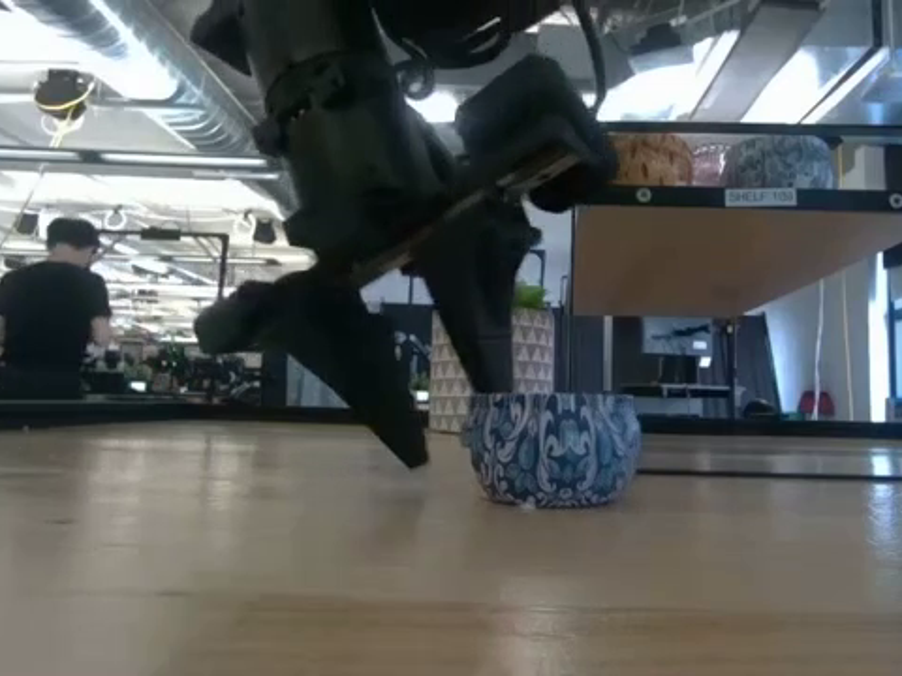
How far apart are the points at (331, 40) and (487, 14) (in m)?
0.06
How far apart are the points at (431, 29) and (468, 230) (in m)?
0.10
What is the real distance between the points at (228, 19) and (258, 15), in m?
0.03
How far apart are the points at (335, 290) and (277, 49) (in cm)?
9.5
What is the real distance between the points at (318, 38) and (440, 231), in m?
0.10
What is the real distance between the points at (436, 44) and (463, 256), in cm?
10.5
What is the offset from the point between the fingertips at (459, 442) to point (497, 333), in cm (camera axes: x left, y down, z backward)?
-1.5, -4.2, 0.9
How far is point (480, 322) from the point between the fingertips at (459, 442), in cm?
5.1
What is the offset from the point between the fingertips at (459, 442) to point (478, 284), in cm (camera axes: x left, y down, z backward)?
-0.8, -6.1, 0.6
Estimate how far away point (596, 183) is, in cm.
23.7
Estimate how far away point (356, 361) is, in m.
0.24
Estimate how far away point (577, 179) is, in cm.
24.1
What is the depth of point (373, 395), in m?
0.24
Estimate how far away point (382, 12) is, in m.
0.24
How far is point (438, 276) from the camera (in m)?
0.21
